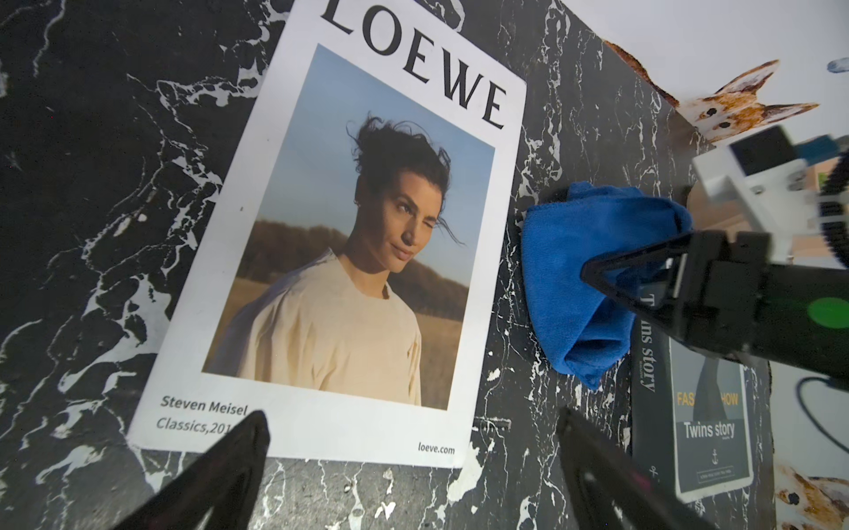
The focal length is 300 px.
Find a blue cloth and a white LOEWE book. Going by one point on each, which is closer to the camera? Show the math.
Blue cloth: pixel (608, 219), depth ≈ 24.8 cm
White LOEWE book: pixel (328, 328), depth ≈ 19.4 cm
Comparison: 19.4 < 24.8
Closer: white LOEWE book
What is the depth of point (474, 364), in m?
0.241
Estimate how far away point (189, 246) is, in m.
0.166
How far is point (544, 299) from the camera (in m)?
0.264
